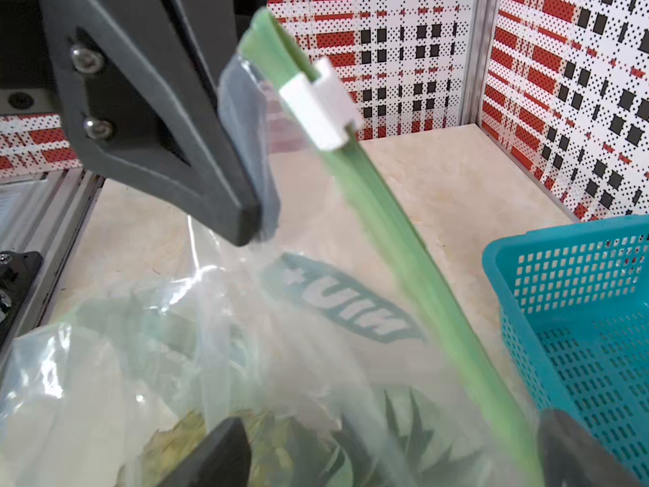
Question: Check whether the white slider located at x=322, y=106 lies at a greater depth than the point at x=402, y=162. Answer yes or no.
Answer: no

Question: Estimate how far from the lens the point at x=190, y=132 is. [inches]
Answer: 4.1 in

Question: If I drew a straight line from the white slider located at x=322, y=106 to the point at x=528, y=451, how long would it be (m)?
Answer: 0.097 m

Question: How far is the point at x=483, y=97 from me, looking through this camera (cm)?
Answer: 73.8 cm

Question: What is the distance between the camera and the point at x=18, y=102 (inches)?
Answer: 5.5 in

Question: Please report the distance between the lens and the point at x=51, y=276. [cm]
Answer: 54.6 cm

